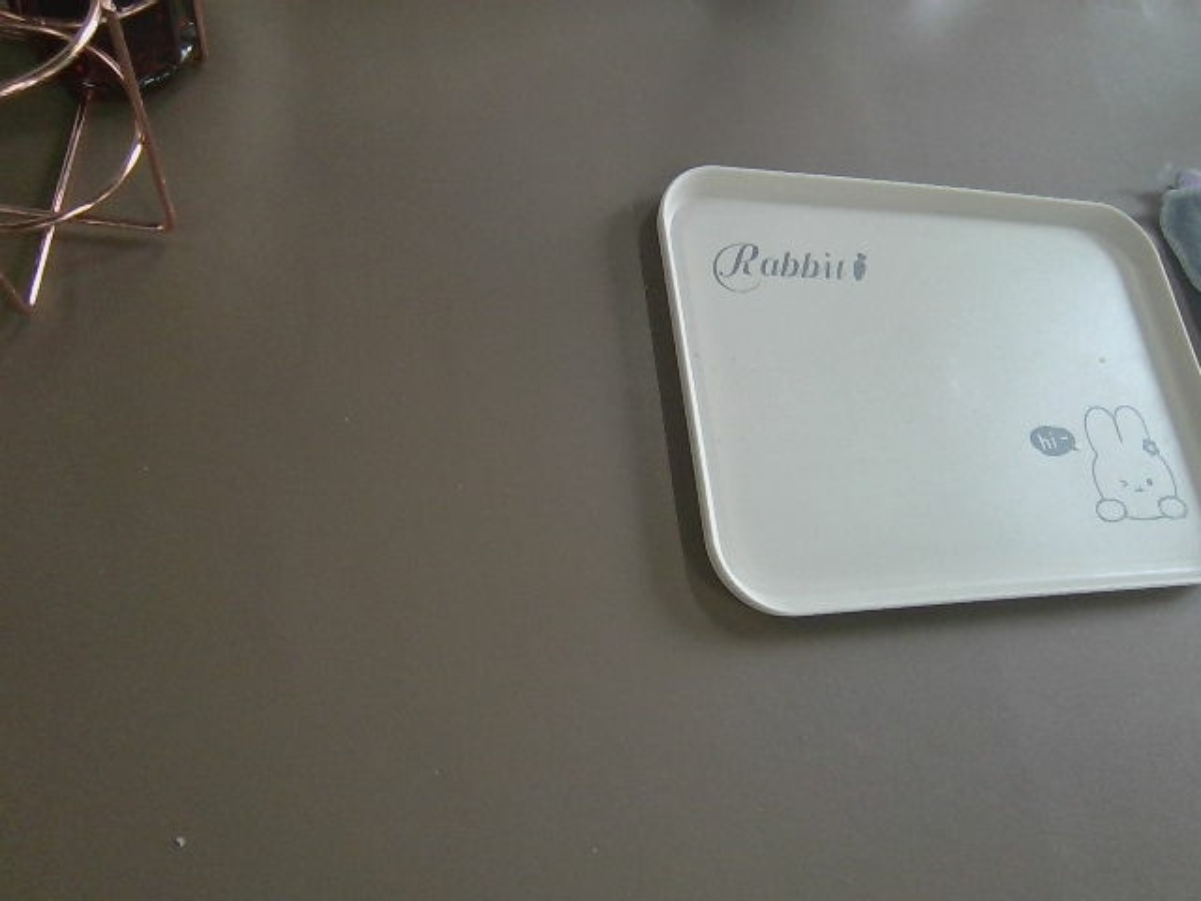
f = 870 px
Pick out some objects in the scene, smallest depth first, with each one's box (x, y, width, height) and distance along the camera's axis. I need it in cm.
- dark glass bottle: [8, 0, 191, 94]; 35.3 cm
- white rectangular tray: [659, 167, 542, 449]; 42.7 cm
- gray cloth: [1160, 169, 41, 120]; 52.6 cm

